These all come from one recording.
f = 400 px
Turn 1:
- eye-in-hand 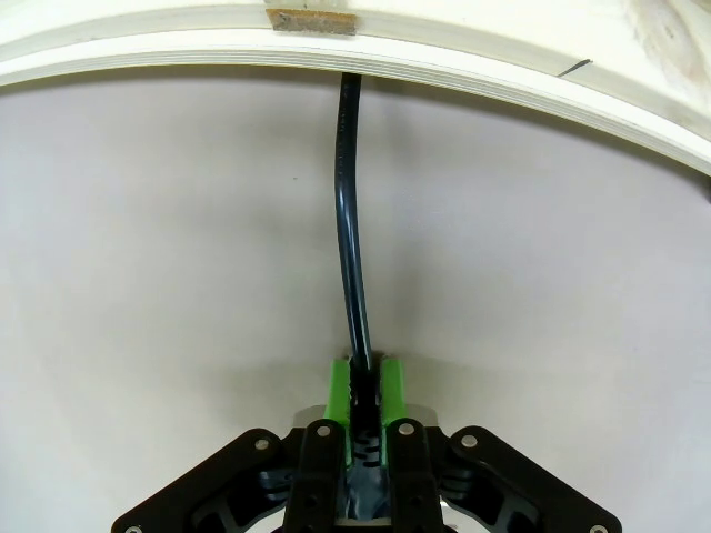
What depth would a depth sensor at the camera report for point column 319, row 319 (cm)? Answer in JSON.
{"answer_cm": 15.5}
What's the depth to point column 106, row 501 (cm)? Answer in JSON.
{"answer_cm": 18.5}
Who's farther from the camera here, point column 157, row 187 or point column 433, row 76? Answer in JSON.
{"answer": "point column 157, row 187"}
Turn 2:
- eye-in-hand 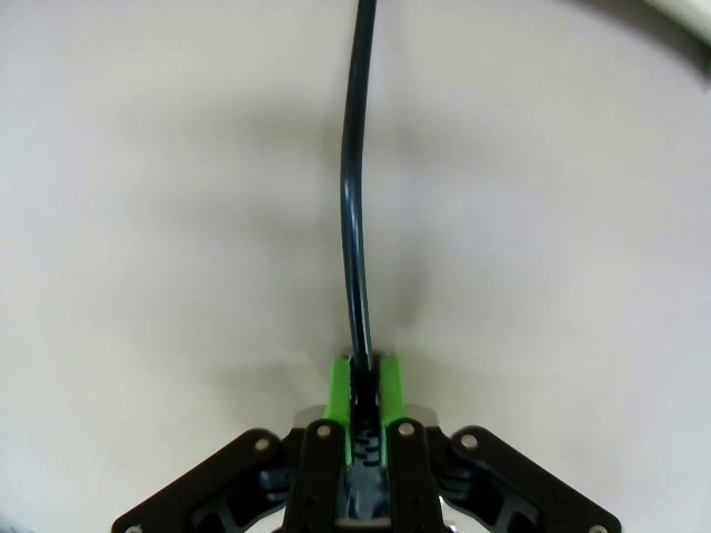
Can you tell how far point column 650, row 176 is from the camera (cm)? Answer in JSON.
{"answer_cm": 13.7}
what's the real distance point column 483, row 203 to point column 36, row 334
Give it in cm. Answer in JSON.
{"answer_cm": 21.8}
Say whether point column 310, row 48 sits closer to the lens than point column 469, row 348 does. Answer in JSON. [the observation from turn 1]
{"answer": true}
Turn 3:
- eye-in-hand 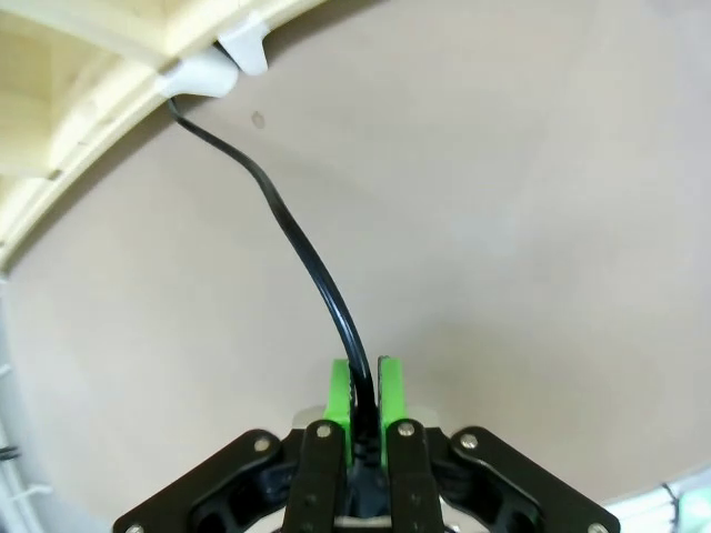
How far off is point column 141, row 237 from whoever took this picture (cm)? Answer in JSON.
{"answer_cm": 35.1}
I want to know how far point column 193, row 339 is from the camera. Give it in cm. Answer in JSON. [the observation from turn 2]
{"answer_cm": 15.6}
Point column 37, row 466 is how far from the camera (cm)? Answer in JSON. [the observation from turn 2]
{"answer_cm": 18.1}
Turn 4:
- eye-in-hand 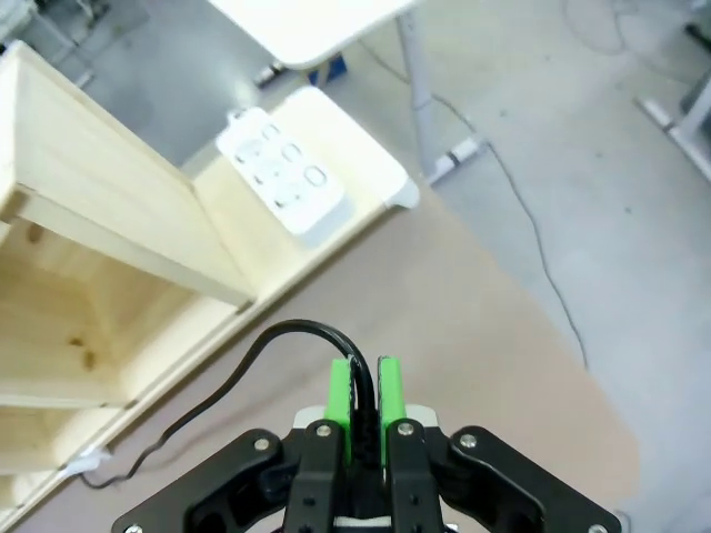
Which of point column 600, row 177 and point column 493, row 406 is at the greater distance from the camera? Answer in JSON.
{"answer": "point column 600, row 177"}
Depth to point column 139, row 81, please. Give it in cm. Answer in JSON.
{"answer_cm": 209.3}
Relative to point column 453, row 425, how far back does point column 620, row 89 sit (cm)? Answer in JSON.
{"answer_cm": 96.7}
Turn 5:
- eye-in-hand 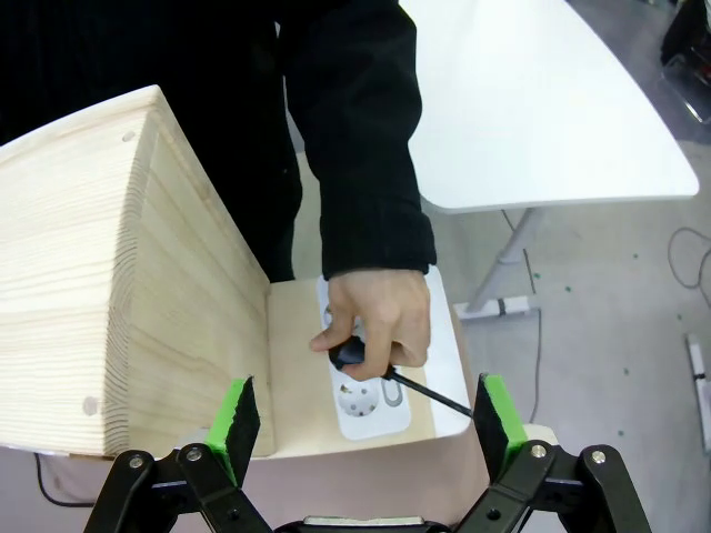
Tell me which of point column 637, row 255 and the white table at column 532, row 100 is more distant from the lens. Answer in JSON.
{"answer": "point column 637, row 255"}
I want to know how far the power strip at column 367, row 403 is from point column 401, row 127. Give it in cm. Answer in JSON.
{"answer_cm": 24.9}
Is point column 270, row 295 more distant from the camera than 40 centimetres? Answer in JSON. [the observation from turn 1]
{"answer": false}
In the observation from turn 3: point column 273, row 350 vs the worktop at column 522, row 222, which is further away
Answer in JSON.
{"answer": "point column 273, row 350"}
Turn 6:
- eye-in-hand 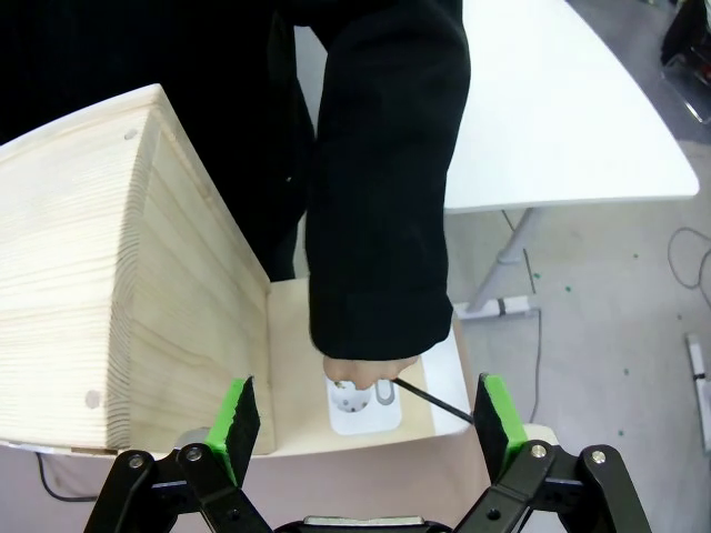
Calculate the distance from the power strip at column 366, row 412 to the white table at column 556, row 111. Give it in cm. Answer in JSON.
{"answer_cm": 64.8}
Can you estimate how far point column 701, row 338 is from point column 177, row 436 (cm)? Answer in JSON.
{"answer_cm": 200.0}
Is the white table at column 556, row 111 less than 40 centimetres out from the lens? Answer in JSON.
{"answer": false}
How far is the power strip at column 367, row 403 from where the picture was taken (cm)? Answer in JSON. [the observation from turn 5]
{"answer_cm": 36.5}
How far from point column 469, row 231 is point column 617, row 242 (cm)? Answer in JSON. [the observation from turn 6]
{"answer_cm": 69.8}
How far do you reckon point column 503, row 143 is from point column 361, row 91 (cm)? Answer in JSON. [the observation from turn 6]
{"answer_cm": 47.2}
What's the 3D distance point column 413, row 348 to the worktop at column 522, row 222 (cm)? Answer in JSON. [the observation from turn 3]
{"answer_cm": 11.0}
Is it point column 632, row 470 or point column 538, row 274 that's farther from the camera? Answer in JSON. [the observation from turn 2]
{"answer": "point column 632, row 470"}
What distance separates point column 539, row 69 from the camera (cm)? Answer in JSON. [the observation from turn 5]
{"answer_cm": 71.5}
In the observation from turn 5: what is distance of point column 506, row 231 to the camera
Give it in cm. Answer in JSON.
{"answer_cm": 158.1}
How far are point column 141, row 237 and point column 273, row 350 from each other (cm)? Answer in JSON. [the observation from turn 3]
{"answer_cm": 17.9}
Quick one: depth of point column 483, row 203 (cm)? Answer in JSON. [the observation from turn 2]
{"answer_cm": 14.2}
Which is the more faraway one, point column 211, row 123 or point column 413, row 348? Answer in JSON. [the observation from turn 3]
{"answer": "point column 211, row 123"}
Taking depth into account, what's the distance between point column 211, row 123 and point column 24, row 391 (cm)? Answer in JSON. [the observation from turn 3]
{"answer_cm": 56.0}
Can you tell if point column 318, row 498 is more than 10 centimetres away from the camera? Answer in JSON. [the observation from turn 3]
{"answer": false}
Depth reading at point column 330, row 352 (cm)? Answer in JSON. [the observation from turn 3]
{"answer_cm": 28.8}
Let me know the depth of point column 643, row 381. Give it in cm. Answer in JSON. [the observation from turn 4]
{"answer_cm": 108.3}
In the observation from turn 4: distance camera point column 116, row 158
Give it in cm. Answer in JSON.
{"answer_cm": 29.5}
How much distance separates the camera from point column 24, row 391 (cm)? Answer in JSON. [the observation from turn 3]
{"answer_cm": 48.3}
